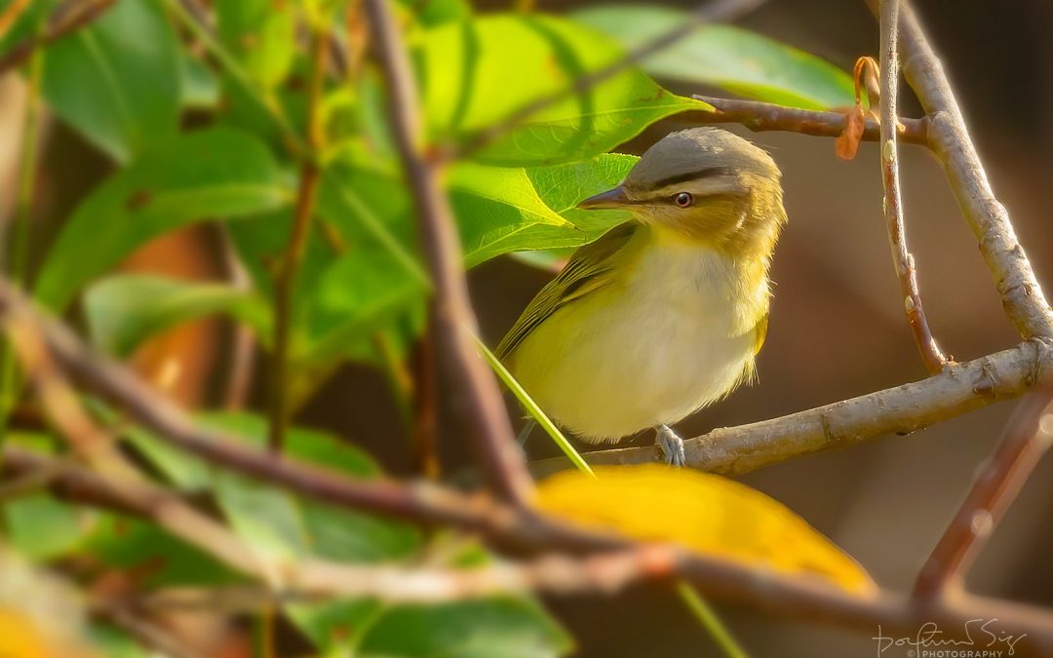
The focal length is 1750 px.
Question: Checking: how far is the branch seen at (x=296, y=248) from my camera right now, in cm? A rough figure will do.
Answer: Approximately 33 centimetres.

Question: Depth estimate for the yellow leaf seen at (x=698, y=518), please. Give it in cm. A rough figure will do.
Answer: Approximately 32 centimetres.

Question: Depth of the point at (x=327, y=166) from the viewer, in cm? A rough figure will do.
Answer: Approximately 34 centimetres.

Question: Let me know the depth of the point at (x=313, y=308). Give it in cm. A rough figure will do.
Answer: Approximately 34 centimetres.

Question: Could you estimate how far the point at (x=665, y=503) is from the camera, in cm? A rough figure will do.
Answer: Approximately 32 centimetres.

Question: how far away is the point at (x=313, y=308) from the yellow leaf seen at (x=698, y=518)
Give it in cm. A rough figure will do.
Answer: Approximately 8 centimetres.

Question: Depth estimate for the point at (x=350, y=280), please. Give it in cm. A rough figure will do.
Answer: Approximately 34 centimetres.

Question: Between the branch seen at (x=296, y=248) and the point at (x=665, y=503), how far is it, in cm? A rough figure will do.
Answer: Approximately 8 centimetres.

